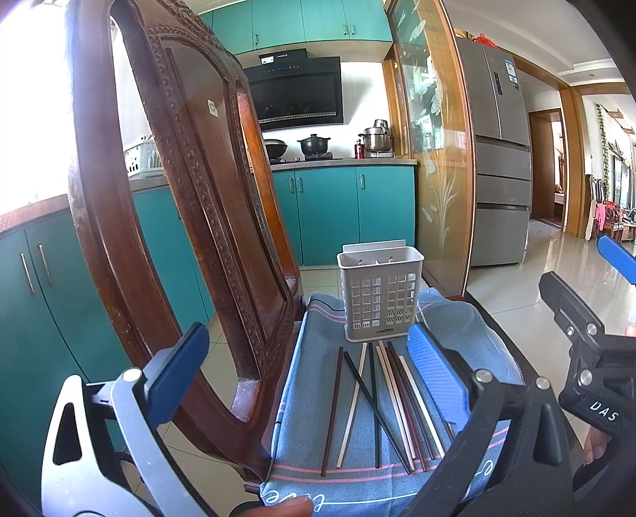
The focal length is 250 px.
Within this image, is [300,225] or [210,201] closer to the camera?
[210,201]

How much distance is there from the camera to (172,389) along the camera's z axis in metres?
0.071

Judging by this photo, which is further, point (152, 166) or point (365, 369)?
point (152, 166)

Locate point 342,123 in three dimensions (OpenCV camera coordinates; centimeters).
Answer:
(30.3, -117.9, 192.6)

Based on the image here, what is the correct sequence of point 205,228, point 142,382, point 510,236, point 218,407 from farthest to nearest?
point 510,236
point 205,228
point 218,407
point 142,382

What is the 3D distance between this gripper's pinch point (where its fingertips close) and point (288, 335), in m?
0.256

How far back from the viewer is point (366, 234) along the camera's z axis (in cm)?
173.7

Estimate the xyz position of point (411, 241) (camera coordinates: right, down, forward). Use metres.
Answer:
(0.775, -0.117, 1.717)

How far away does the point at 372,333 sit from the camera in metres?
0.430

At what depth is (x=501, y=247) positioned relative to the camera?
1.478 meters

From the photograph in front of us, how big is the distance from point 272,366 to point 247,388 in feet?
0.176

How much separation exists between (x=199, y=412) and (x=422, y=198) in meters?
1.742

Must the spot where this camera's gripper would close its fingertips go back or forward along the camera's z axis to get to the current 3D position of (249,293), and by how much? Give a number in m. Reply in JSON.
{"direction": "forward", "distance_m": 0.154}

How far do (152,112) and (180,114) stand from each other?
3.1 cm

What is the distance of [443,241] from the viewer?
125.2 centimetres

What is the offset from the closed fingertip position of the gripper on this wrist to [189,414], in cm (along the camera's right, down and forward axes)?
(-8.4, 7.8, 0.1)

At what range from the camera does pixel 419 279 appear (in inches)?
15.23

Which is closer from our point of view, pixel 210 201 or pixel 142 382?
pixel 142 382

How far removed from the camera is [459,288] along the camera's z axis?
104.6cm

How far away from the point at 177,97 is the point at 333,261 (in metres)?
1.688

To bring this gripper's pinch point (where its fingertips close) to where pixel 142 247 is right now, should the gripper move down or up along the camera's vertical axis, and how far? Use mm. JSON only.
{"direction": "up", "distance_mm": 41}

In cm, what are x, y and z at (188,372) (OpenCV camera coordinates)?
(-5.0, 4.8, 8.4)

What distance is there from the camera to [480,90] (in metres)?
1.122

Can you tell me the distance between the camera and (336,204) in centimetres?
168.2

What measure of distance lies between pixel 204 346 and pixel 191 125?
0.732ft

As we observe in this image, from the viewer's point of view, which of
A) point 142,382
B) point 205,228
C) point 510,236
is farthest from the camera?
point 510,236

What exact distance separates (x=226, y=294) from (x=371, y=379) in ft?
0.840
